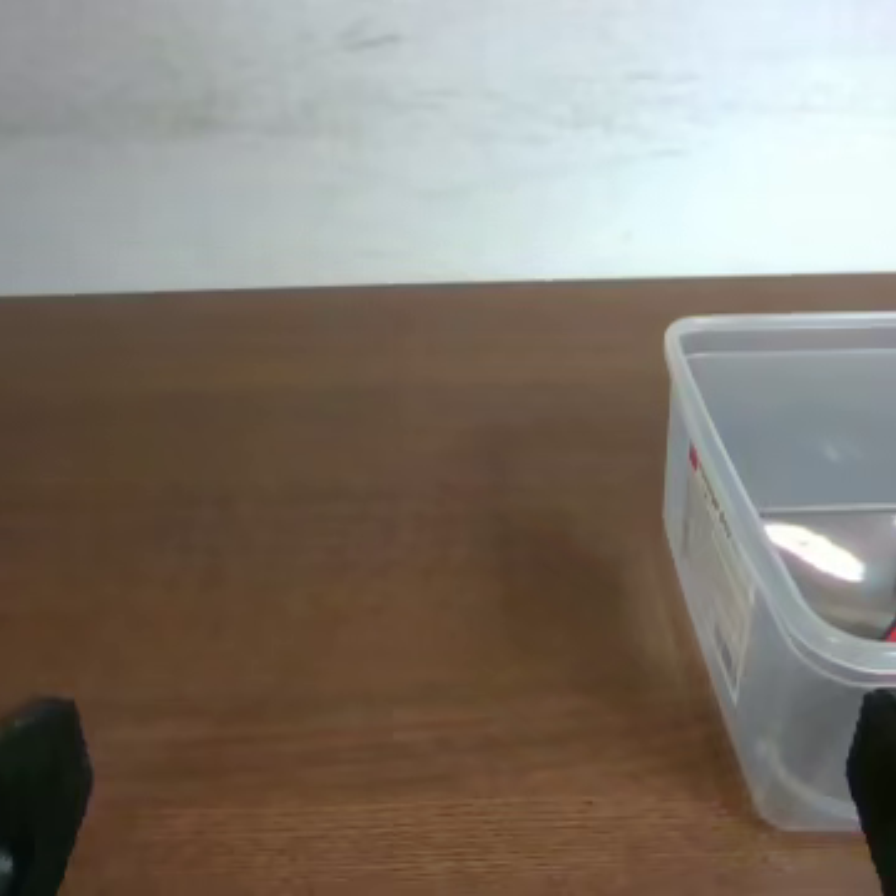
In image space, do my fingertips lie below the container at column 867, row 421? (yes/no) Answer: Yes.
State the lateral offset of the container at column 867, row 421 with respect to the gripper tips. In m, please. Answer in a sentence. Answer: Lining my fingers up with the container at column 867, row 421 takes a sideways move of 0.18 m to the right.
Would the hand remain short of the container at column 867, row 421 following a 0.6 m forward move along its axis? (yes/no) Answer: No
